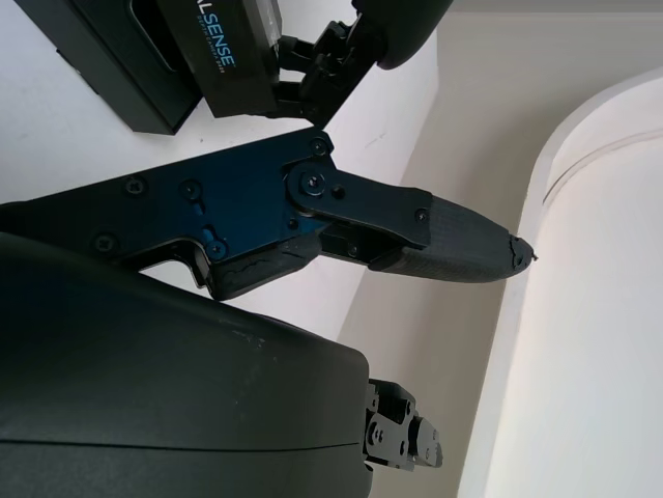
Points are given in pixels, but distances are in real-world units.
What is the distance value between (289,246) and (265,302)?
39.8 cm

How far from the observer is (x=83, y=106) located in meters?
0.235

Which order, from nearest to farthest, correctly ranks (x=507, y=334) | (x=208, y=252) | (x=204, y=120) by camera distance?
1. (x=208, y=252)
2. (x=204, y=120)
3. (x=507, y=334)

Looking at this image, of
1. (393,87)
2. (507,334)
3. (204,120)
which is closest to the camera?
(204,120)

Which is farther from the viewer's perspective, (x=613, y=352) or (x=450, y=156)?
(x=450, y=156)

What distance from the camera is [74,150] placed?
236 mm

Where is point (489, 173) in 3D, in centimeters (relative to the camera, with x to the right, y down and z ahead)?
(28.5, -14.5, 77.6)

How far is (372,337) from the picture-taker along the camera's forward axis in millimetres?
666

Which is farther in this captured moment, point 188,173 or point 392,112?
point 392,112

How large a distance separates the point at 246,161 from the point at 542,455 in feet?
2.052

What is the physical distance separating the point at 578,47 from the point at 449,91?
0.264m

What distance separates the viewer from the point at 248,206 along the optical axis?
8.3 centimetres

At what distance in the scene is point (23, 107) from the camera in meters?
0.207

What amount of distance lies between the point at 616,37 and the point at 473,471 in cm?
85.6

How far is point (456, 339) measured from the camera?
2.014 feet

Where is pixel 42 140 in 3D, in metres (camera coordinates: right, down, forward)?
(-0.162, -0.059, 0.219)

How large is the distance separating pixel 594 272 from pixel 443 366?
0.282 m

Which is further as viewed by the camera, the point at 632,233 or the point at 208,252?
the point at 632,233

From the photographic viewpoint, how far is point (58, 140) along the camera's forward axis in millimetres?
227

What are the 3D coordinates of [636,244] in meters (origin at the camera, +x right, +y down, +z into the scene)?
(0.469, -0.009, 0.638)

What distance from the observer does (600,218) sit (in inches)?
26.45

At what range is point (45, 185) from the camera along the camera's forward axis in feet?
0.741

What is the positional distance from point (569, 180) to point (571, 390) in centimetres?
35.9
